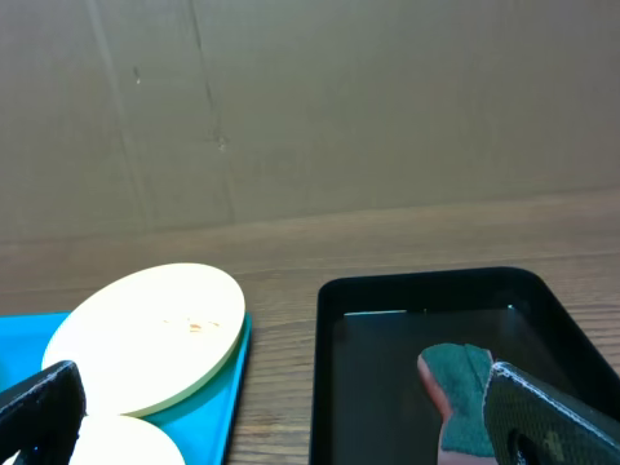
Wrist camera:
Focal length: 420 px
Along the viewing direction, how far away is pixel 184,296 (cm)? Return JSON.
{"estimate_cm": 43}
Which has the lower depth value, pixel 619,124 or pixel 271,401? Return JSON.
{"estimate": "pixel 271,401"}
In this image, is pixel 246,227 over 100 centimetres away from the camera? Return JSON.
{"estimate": false}
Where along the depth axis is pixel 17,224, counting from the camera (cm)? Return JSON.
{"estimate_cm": 68}
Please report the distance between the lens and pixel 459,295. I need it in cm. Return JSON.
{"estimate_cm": 39}
